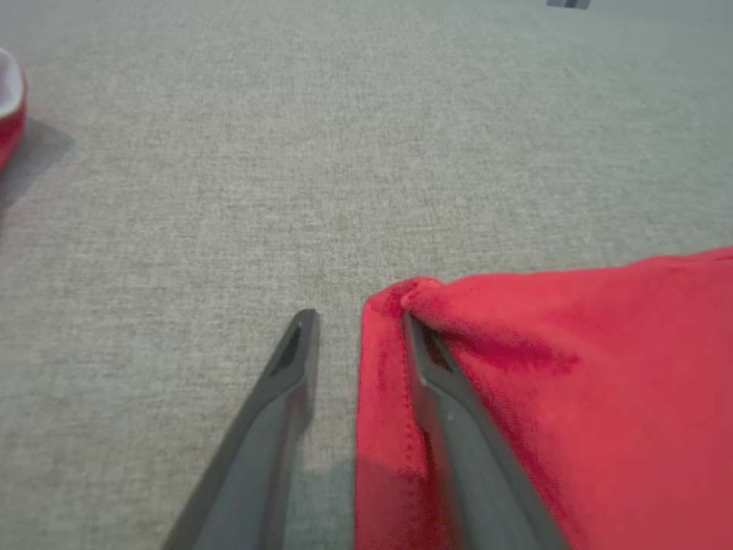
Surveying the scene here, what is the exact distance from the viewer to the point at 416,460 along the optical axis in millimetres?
83

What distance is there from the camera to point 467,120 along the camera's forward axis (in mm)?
153

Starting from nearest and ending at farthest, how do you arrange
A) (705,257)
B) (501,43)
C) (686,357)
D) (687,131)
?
1. (686,357)
2. (705,257)
3. (687,131)
4. (501,43)

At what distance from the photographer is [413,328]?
0.096m

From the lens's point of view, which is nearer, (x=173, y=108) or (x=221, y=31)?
(x=173, y=108)

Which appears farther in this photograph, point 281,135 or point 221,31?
point 221,31

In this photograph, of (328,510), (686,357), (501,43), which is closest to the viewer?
(328,510)

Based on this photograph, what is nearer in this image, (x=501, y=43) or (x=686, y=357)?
(x=686, y=357)

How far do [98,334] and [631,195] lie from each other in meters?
0.178

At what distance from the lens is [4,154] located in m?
0.115

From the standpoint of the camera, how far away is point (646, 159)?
5.89 inches

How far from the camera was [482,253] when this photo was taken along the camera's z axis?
0.116m

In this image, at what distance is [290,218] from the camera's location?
117mm

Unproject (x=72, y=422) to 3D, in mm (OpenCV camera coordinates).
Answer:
(-67, 34, 82)

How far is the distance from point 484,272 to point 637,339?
0.045 m

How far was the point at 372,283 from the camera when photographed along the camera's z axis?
0.353 ft

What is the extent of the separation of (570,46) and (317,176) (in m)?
0.169

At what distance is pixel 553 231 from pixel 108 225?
139mm

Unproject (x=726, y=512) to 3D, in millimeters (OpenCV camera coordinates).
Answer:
(82, 54, 76)

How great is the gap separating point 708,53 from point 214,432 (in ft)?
1.039

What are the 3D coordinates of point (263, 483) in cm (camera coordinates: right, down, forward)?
(-1.7, 3.4, 6.0)

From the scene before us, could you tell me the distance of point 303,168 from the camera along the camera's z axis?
0.130 meters

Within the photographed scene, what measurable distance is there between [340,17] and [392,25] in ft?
0.089
